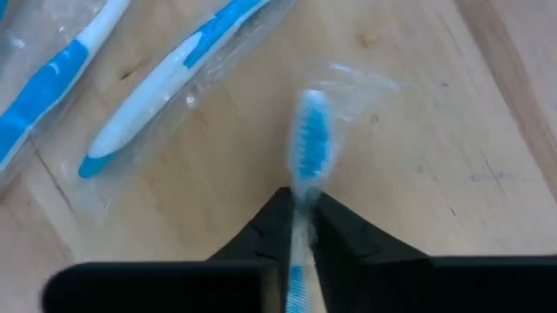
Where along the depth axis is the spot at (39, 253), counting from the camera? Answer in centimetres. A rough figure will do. 11 centimetres
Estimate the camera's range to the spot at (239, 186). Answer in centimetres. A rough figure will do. 11 centimetres
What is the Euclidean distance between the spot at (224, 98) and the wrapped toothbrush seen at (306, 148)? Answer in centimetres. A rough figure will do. 3 centimetres
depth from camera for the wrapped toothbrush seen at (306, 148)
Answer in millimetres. 98 millimetres
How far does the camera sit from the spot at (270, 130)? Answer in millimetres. 103 millimetres
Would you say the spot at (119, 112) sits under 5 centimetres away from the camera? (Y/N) N
